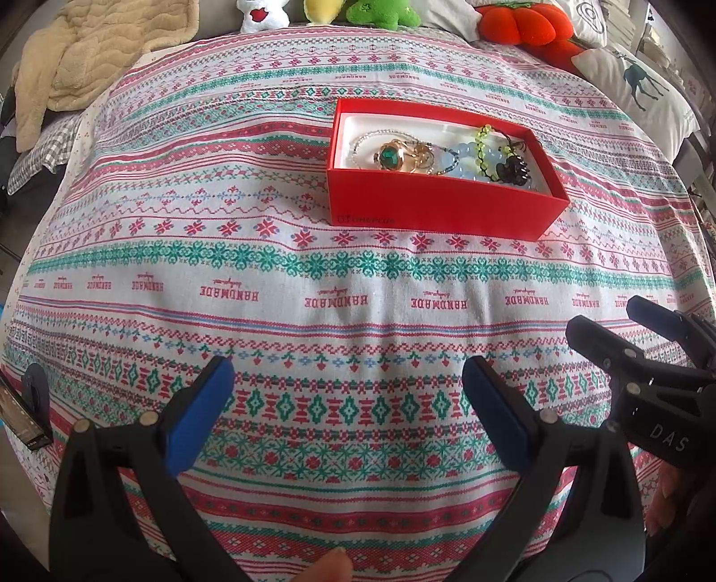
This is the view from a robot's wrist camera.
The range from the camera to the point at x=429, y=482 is 11.6 cm.
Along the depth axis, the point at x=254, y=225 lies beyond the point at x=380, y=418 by 4.3 cm.
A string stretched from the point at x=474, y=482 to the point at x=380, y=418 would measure 7.2 cm.
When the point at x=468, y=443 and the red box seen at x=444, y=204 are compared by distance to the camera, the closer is the point at x=468, y=443.
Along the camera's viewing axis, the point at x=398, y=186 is 16.0 cm out.
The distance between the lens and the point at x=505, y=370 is 15.2 cm.
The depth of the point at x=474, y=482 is 11.4 cm.
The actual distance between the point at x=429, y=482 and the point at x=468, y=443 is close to 3.1 cm.
